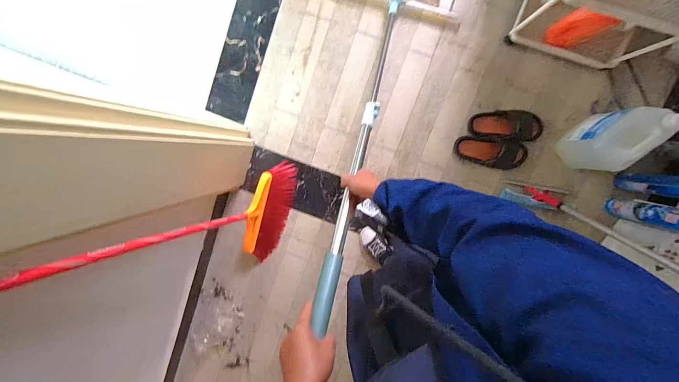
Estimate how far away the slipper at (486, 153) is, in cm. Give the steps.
Opposite edges: (453, 149), (527, 156)
Real span parallel to the image plane ≈ 27.0 cm
Apparent span = √((527 − 453)² + (156 − 149)²) = 74 px
Focal length ≈ 300 px
Distance from the camera = focal length × real span / apparent span = 300 × 27.0 / 74 = 109.5 cm
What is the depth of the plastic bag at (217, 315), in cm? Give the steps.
Opposite edges: (215, 285), (215, 347)
Real span parallel to the image plane ≈ 26.0 cm
Apparent span = 347 − 285 = 62 px
Distance from the camera = focal length × real span / apparent span = 300 × 26.0 / 62 = 125.8 cm
